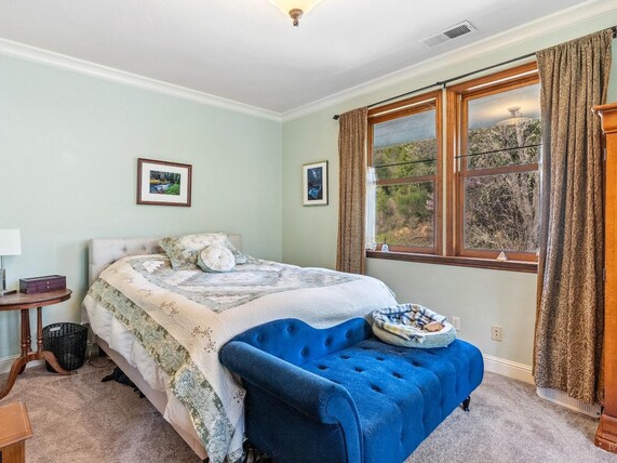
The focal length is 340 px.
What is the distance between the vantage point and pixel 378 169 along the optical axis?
3.53 metres

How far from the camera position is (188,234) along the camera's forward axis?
3.66 metres

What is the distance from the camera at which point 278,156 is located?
4.47 meters

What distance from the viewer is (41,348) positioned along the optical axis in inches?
99.4

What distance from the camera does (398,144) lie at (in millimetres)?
3392

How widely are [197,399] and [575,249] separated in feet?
7.61

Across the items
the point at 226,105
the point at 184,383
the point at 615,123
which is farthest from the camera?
the point at 226,105

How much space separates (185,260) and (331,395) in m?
2.22

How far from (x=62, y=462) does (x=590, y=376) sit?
2.93 m

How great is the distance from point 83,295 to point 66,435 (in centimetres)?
143

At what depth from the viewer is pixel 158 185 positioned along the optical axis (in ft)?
11.2

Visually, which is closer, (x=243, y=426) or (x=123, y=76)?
(x=243, y=426)

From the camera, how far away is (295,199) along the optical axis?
4302 millimetres

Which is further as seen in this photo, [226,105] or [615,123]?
[226,105]

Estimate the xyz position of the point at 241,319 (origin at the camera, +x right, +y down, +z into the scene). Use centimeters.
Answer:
(-32, 42, 160)

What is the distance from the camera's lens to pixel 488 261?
269 centimetres

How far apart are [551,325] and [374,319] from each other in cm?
120

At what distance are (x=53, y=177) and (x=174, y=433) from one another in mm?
2325

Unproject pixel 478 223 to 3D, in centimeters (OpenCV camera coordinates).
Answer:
(141, -7, 286)

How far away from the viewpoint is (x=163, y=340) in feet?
5.61

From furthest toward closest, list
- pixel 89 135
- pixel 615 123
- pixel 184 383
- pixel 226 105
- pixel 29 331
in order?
pixel 226 105
pixel 89 135
pixel 29 331
pixel 615 123
pixel 184 383

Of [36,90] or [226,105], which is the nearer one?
[36,90]

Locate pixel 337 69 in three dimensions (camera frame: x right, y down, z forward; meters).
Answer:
(0.27, -1.49, 3.14)
